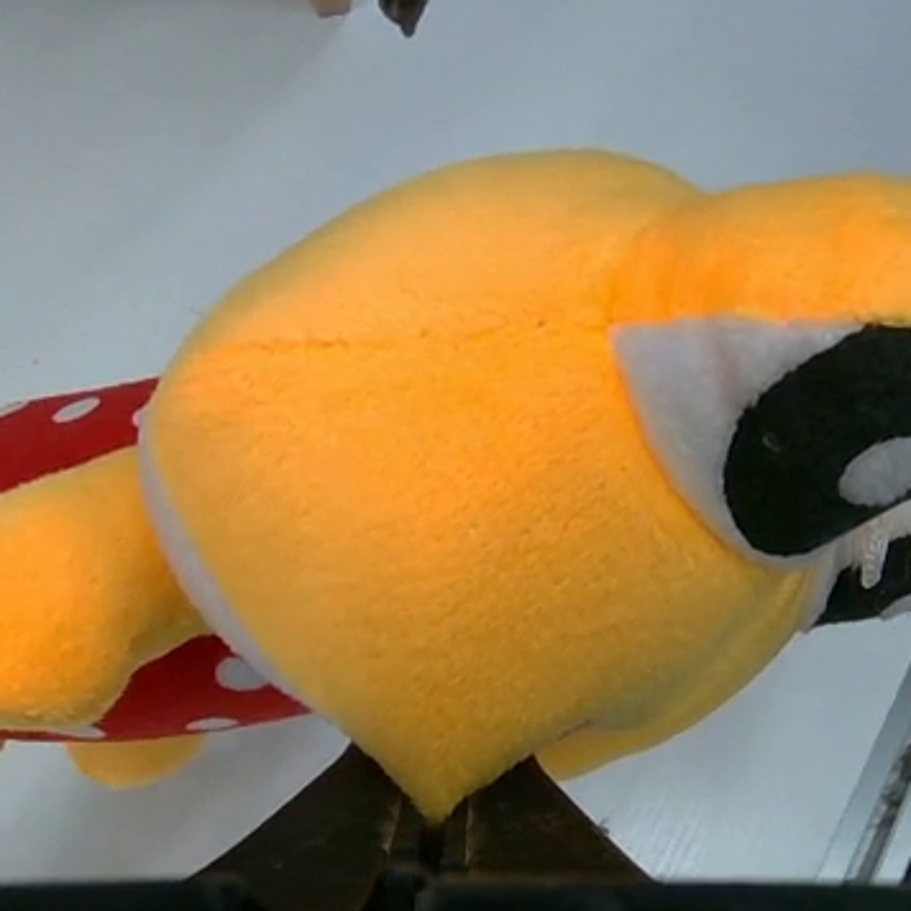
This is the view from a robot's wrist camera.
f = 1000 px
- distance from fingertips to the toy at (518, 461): 7 centimeters
